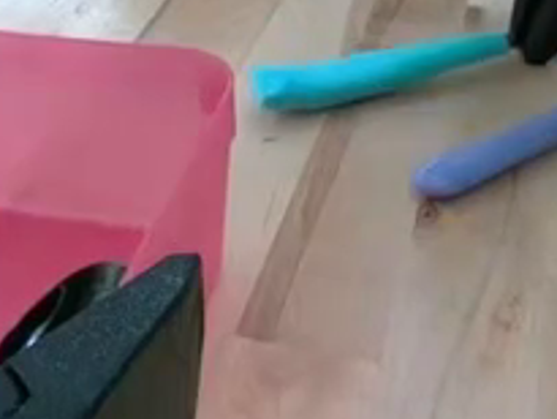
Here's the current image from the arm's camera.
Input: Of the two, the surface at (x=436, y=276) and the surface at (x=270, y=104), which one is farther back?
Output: The surface at (x=270, y=104).
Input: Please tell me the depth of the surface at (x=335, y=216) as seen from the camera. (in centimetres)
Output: 30.2 cm.
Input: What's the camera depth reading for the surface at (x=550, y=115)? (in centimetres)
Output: 32.7 cm.
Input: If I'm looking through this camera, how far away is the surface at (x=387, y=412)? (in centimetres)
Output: 24.1 cm.
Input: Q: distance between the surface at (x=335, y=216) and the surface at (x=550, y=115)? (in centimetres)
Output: 9.4 cm.
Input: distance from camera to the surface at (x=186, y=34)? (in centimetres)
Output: 40.4 cm.
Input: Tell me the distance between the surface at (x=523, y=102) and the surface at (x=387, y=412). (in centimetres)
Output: 16.2 cm.
